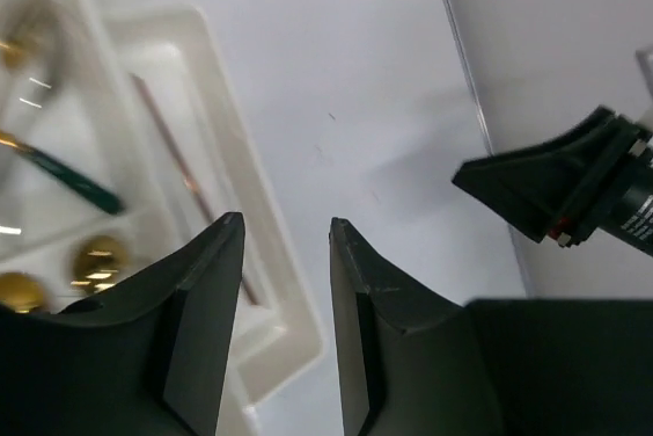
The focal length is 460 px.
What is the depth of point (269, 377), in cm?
37.5
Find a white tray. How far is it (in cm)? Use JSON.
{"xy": [164, 45], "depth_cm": 40.2}
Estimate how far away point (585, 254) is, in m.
0.65
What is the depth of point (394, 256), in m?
0.53
